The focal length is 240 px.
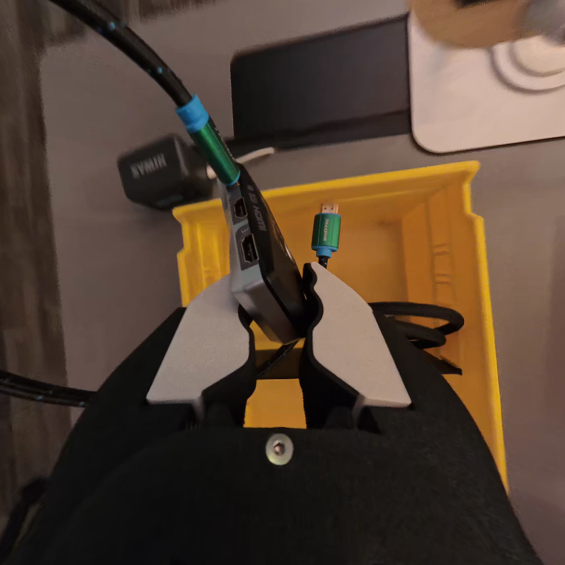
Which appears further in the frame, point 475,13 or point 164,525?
point 475,13

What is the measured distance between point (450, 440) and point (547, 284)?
0.281 m

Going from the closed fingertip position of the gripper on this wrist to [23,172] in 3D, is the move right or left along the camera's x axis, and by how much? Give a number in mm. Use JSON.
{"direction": "left", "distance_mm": 1359}

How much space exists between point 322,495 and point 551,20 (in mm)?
203

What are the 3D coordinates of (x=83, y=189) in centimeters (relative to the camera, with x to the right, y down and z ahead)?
(-26.6, -12.5, 31.8)

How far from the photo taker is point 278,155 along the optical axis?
271 mm

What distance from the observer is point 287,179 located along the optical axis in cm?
27.0

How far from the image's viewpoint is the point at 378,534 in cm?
3.9

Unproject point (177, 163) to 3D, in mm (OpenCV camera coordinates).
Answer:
(-102, -115, 230)

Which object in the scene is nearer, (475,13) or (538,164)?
(475,13)

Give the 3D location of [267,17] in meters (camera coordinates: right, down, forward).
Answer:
(-0.016, -0.296, 0.264)

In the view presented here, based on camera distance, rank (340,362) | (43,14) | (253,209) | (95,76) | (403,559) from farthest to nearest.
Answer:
(43,14)
(95,76)
(253,209)
(340,362)
(403,559)

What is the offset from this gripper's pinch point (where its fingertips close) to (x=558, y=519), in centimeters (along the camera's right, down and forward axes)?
(27.3, 24.3, 9.0)

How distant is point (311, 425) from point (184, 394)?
8.84 inches

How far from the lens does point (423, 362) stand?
73mm

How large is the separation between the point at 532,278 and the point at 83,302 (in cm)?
52.7

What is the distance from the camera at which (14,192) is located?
4.138ft

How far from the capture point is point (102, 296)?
32.0 cm

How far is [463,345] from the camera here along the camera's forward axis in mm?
172

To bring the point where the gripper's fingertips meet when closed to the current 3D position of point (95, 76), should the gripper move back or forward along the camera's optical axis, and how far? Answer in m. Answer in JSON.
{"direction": "forward", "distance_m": 0.162}

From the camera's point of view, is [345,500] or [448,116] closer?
[345,500]

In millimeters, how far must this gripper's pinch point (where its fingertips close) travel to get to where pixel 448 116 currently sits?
244

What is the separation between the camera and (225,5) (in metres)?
0.272

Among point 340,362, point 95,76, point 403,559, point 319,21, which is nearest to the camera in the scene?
point 403,559

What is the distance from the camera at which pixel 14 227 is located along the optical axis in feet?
4.158

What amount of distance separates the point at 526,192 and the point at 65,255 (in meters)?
0.547

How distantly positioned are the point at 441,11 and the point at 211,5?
29.8 cm
